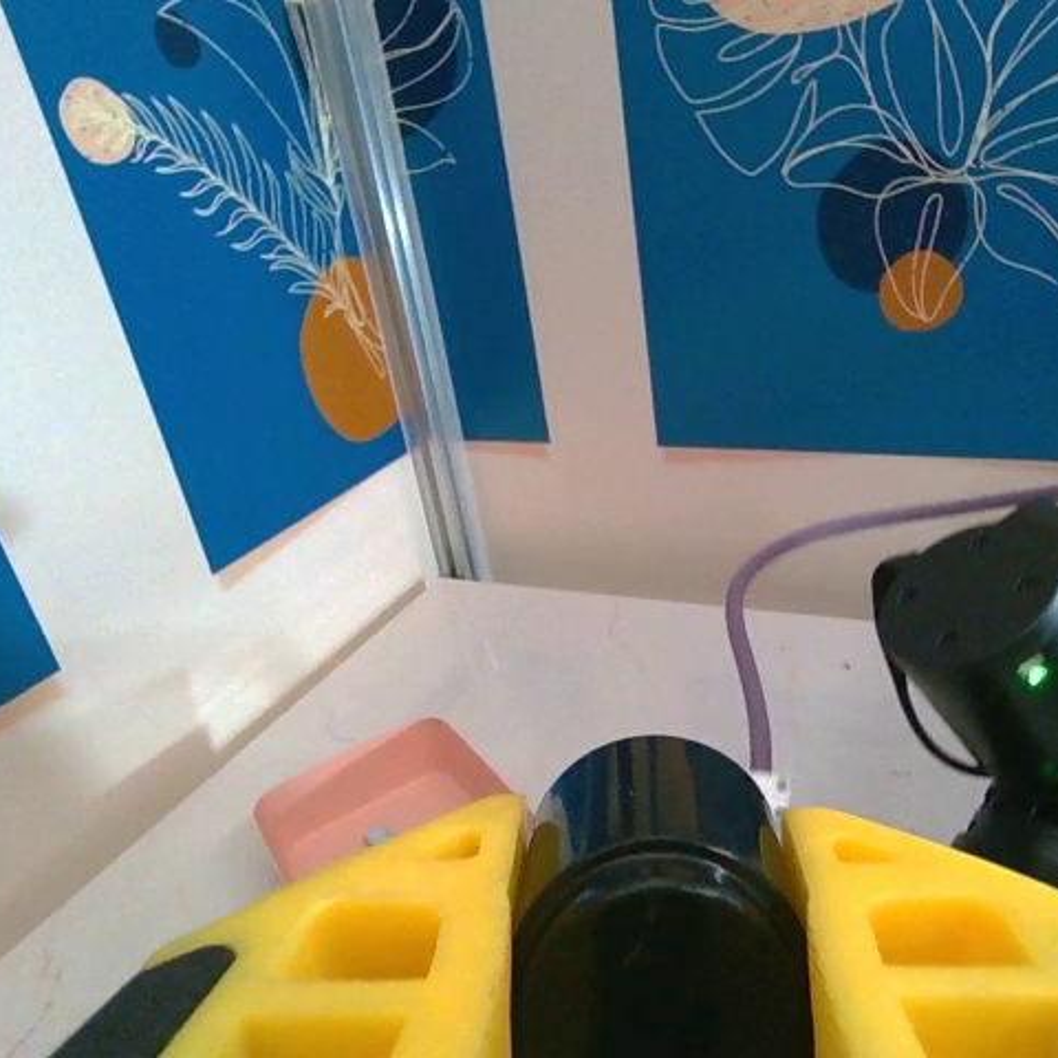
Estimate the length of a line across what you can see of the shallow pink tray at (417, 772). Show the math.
True span ≈ 13.5 cm
Edges: (265, 837), (473, 751)
Span in the image = √((473 − 265)² + (837 − 751)²) = 225 px
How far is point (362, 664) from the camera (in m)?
0.746
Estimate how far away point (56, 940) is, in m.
0.505
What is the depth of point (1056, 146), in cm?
58.4
